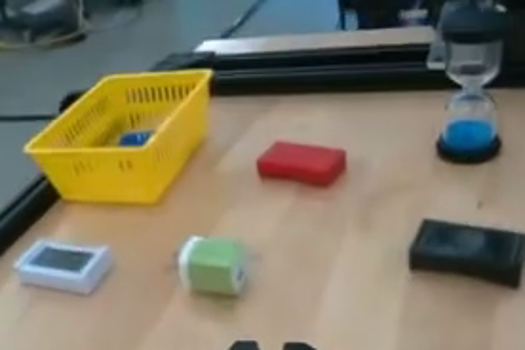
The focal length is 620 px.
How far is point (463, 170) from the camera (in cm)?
44.6
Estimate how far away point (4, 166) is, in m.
2.668
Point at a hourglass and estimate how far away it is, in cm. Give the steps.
Position in the image: (476, 23)
Edge pixels: (470, 163), (475, 5)
Size in pixels = sqrt((475 - 470)^2 + (163 - 5)^2) = 158 px
Actual size ≈ 10.8 cm
Distance from the camera = focal length * actual size / size in pixels = 620 * 10.8 / 158 = 42.4 cm
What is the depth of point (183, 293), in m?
0.394
